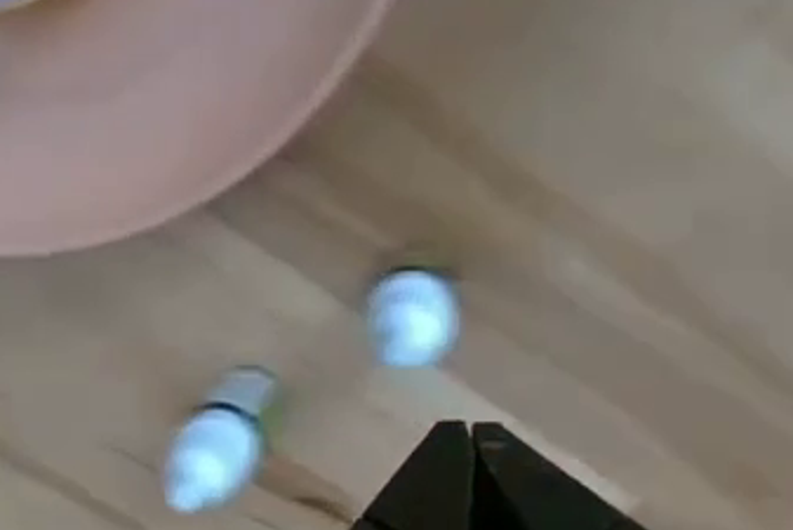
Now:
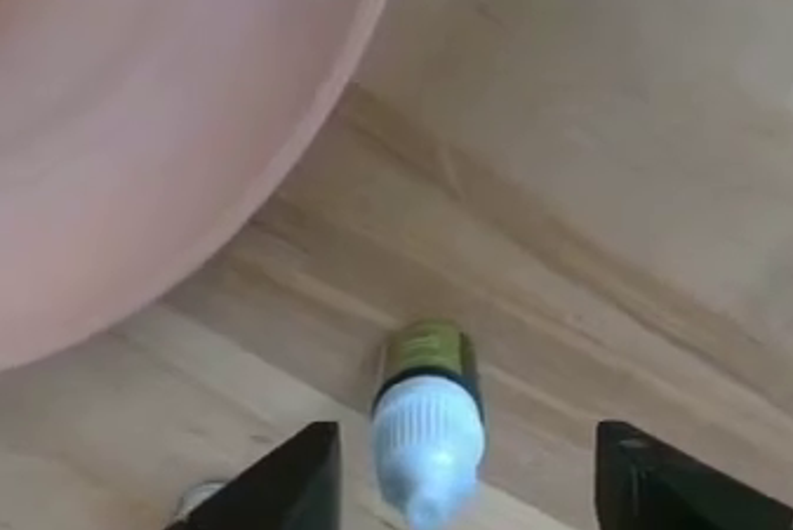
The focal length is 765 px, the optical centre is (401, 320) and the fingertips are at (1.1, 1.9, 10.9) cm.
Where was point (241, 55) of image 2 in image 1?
[292, 23]
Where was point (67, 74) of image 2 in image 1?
[161, 33]
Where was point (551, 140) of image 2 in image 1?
[527, 109]
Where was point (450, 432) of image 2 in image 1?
[428, 309]
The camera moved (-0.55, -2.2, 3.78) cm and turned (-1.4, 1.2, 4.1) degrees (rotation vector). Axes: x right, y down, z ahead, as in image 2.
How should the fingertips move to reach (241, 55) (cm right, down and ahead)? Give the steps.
Same point in image 1: (292, 23)
Lens distortion: small
Corrected for the turn = (292, 23) rotated by (1.4, -1.2, -4.1) degrees = (253, 9)
Parallax in y = 9 − 55 = -46 px
Pixels from centre = 9 − 320 = -311 px
Depth = (focal length × move down − pixels from centre × move ahead) ÷ parallax = (765 × (-2.2) − (-311) × 3.78) ÷ (-46) = (-1683 − (-1175.58)) ÷ (-46) = -507.42 ÷ (-46) = 11.0 cm
Right of the camera = (x − centre x) × depth ÷ focal length = (241 − 401) × 11.0 ÷ 765 = -2.3 cm
Down from the camera = (y − centre y) × depth ÷ focal length = (55 − 320) × 11.0 ÷ 765 = -3.8 cm
Offset = (right, down, depth) − fingertips = (-2.3, -3.8, 11.0) − (1.1, 1.9, 10.9) = (-3.4, -5.7, 0.1) cm
Between the fingers? no
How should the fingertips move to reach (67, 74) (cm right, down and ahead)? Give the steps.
Same point in image 1: (161, 33)
Lens distortion: small
Corrected for the turn = (161, 33) rotated by (1.4, -1.2, -4.1) degrees = (120, 28)
Parallax in x = 120 − 67 = 53 px
Pixels from centre = 120 − 401 = -281 px
Depth = (focal length × move right − pixels from centre × move ahead) ÷ parallax = (765 × (-0.55) − (-281) × 3.78) ÷ 53 = (-420.75 − (-1062.18)) ÷ 53 = 641.43 ÷ 53 = 12.1 cm
Right of the camera = (x − centre x) × depth ÷ focal length = (67 − 401) × 12.1 ÷ 765 = -5.3 cm
Down from the camera = (y − centre y) × depth ÷ focal length = (74 − 320) × 12.1 ÷ 765 = -3.9 cm
Offset = (right, down, depth) − fingertips = (-5.3, -3.9, 12.1) − (1.1, 1.9, 10.9) = (-6.4, -5.8, 1.2) cm
Between the fingers? no
